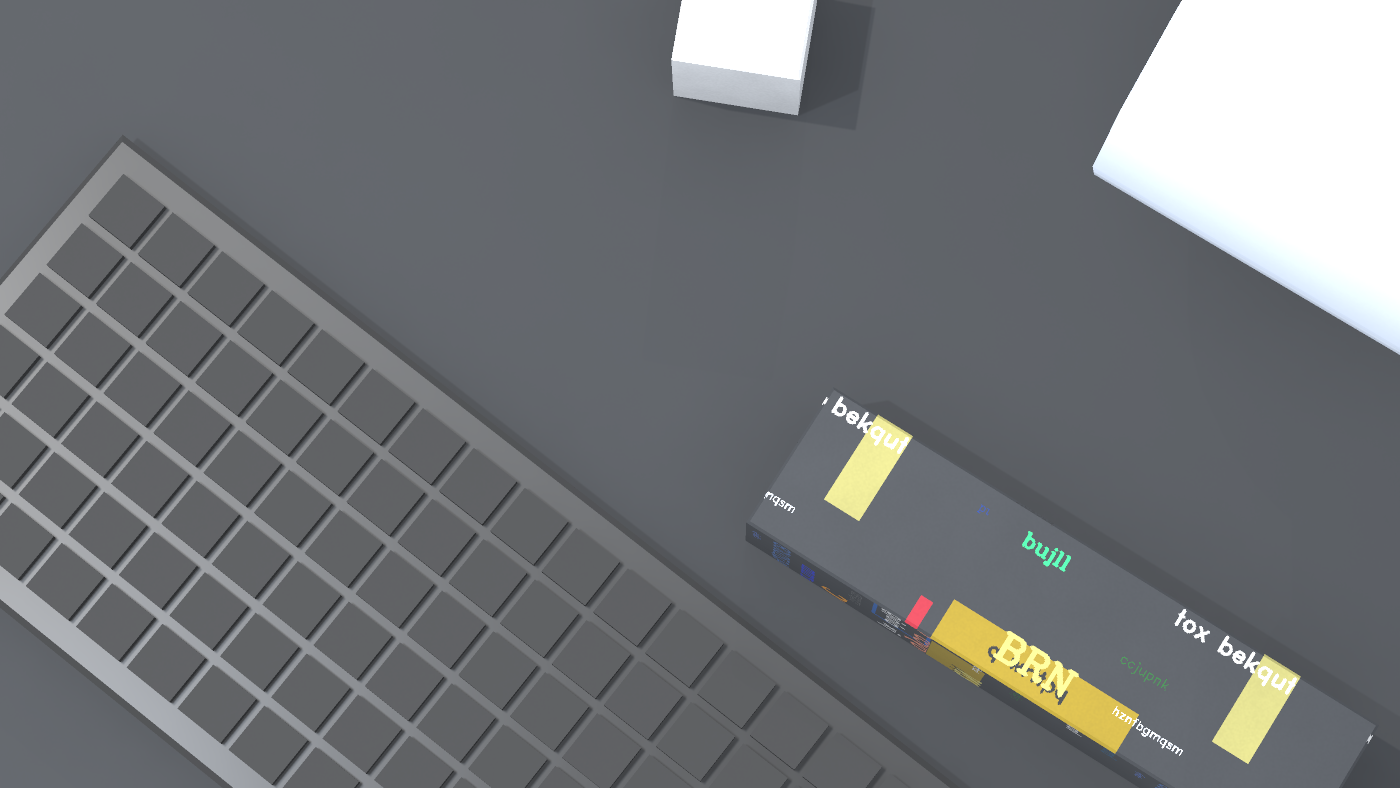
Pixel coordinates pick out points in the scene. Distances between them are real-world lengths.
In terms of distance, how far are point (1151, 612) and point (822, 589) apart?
0.323 ft

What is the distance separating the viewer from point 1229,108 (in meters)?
0.582

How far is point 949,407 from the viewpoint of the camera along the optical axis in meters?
0.958

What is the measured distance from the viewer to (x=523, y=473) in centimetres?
94.1

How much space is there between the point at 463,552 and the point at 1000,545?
0.155 meters

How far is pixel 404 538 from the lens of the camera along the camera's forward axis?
0.934 metres

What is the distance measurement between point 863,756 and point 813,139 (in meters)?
0.187

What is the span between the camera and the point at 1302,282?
0.607m

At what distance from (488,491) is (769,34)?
6.12 inches

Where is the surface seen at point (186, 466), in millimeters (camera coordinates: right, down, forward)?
(-149, 21, 942)

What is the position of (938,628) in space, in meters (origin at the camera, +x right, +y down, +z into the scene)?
(0.067, 0.066, 0.909)

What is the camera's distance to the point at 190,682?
0.930 metres

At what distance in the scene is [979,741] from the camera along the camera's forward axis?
0.938 m

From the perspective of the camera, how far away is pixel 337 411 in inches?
37.21

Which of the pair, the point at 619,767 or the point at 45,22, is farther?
the point at 45,22

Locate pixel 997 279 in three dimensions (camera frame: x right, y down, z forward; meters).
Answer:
(0.088, -0.034, 0.965)

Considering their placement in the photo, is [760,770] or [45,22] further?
[45,22]

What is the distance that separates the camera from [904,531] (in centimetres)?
91.5

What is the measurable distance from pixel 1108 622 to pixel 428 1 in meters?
0.279

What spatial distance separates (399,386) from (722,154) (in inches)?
4.74
